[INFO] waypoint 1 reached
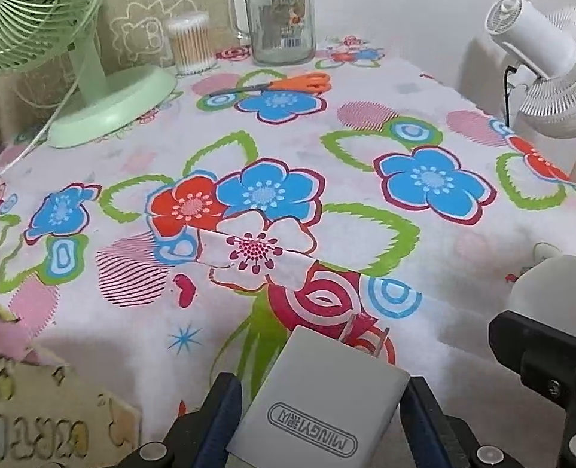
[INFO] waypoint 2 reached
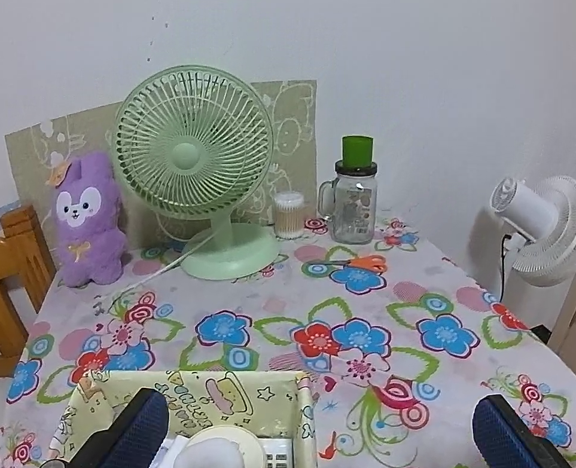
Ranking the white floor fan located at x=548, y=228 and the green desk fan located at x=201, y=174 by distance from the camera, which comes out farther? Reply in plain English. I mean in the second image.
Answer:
My answer is the white floor fan.
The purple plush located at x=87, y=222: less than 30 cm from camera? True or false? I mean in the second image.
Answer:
false
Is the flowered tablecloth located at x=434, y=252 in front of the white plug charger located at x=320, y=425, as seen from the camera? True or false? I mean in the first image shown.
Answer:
false
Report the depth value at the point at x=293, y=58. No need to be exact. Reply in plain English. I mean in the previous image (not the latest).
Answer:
Close to 40 cm.
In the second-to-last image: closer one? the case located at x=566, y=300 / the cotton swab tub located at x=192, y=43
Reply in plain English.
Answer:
It looks like the case is nearer.
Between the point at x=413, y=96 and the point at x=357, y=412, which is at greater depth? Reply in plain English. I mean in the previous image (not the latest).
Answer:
The point at x=413, y=96 is further.
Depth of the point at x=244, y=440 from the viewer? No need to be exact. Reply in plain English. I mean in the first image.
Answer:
I'd say 9 cm.
